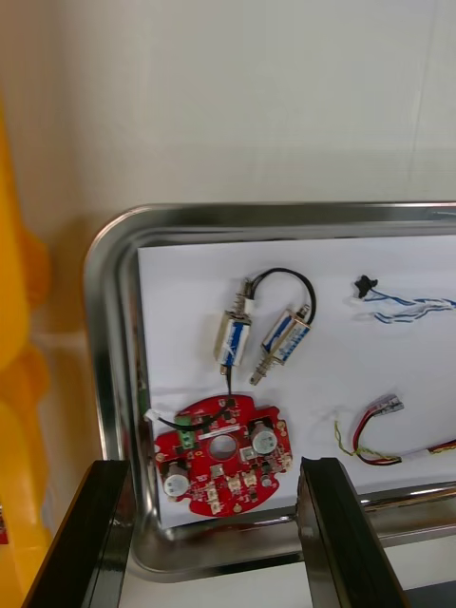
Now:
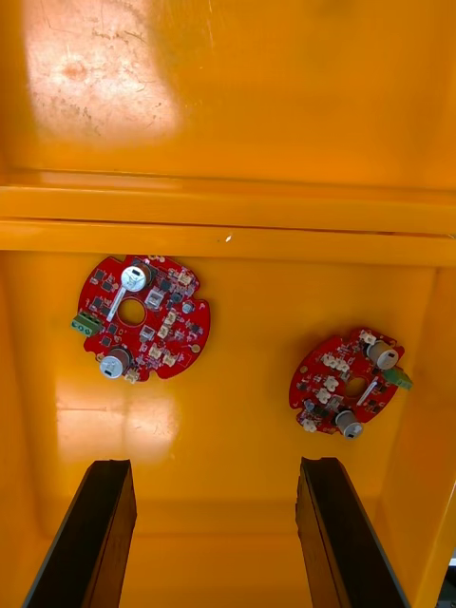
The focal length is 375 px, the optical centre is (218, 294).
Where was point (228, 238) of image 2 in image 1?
out of view
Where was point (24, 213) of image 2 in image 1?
out of view
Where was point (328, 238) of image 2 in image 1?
out of view
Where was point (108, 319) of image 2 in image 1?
out of view
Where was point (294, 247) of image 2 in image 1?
out of view
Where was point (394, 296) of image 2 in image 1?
out of view
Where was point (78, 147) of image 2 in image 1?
out of view
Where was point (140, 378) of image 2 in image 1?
out of view
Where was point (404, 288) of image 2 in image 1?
out of view
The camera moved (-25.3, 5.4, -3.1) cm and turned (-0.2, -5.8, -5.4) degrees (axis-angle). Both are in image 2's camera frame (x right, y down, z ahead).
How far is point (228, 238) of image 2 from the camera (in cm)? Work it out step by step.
In image 1: out of view, so can't triangulate
Depth by eye ≈ 18.4 cm
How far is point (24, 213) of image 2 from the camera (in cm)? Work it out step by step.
In image 1: out of view, so can't triangulate
Depth by eye ≈ 17.6 cm
